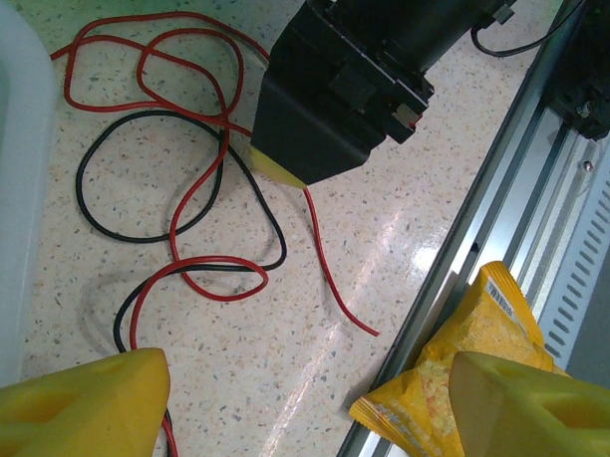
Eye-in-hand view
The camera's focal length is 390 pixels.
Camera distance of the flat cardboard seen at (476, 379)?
No flat cardboard in this image.
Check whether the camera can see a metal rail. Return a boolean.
True
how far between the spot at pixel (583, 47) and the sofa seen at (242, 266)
Not in frame.
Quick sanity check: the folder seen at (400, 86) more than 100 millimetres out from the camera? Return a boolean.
Not in the image.
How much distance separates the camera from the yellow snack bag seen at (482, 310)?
Approximately 252 millimetres.
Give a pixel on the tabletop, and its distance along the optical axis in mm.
(383, 241), 275 millimetres
